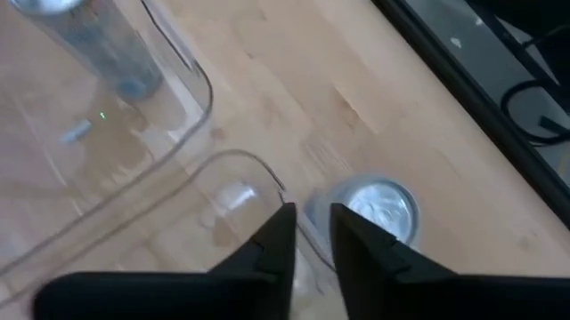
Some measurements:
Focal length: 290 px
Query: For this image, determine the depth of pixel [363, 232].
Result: 7.9 cm
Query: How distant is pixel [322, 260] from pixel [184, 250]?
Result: 14.1 cm
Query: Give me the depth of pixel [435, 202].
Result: 32.3 cm
